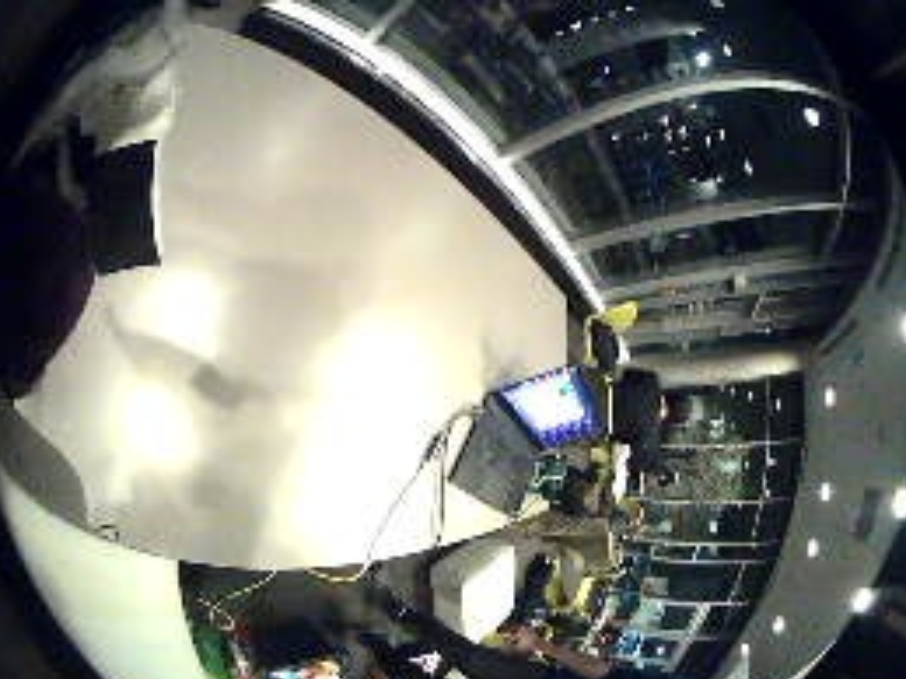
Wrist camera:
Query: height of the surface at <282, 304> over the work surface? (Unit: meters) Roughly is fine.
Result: 0.00 metres
